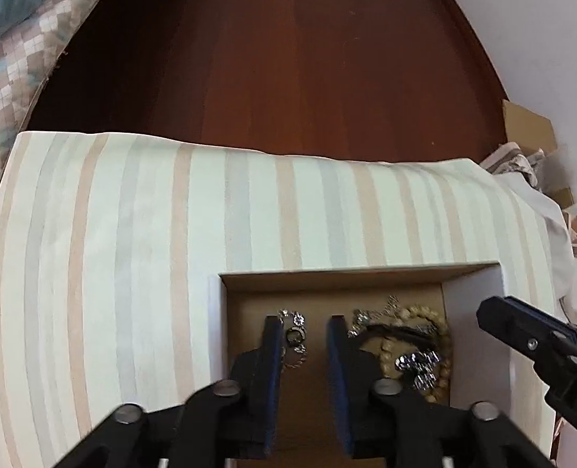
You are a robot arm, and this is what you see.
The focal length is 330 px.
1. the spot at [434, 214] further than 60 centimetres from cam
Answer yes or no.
No
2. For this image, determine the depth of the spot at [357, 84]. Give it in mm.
876 millimetres
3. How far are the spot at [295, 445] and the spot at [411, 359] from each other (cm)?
10.5 centimetres
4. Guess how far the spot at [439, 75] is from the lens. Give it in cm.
96.9 centimetres
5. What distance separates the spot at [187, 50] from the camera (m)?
0.814 metres
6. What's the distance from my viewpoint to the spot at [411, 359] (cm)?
21.1 centimetres
